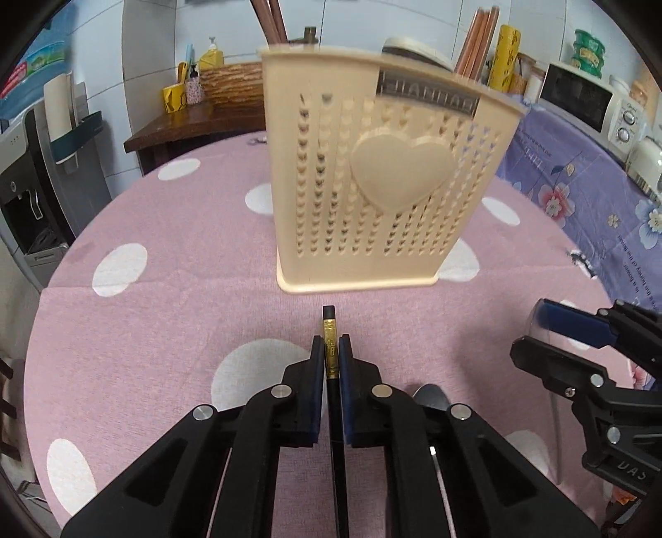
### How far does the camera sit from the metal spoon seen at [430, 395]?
12.1 centimetres

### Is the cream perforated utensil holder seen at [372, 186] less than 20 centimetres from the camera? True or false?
true

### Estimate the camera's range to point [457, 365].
15.5 centimetres

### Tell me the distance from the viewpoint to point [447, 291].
19.8 centimetres

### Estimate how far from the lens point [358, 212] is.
13.7 centimetres

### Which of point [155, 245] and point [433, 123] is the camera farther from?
point [155, 245]

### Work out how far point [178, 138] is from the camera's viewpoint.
49.7 centimetres

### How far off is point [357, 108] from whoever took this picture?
8.9 centimetres

